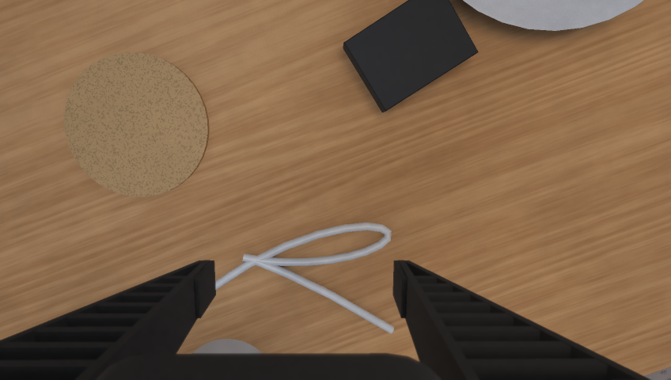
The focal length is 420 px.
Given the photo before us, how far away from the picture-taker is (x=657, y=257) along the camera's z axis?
1.076 feet

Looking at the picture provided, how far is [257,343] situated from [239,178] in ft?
0.432

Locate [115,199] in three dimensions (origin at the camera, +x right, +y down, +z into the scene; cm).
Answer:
(-16.5, 0.7, 31.9)

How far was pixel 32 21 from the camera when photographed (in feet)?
0.986

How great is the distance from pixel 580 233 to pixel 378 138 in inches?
6.76

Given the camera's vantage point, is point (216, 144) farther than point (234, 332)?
No

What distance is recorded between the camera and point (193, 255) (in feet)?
1.066

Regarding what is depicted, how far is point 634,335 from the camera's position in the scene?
33.7 centimetres

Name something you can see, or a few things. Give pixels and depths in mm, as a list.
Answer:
- coaster [136,124]: 307 mm
- box [409,49]: 284 mm

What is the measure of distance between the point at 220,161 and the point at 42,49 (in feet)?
0.484

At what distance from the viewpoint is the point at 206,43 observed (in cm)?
30.3

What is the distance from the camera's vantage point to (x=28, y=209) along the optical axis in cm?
31.9

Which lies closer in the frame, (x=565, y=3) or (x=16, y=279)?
(x=565, y=3)

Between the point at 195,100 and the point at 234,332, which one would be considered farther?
the point at 234,332

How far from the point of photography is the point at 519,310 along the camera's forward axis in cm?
33.3

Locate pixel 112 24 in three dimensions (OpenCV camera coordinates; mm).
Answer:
(-158, -117, 301)

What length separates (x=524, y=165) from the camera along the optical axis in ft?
1.041

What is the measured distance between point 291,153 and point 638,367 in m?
0.324
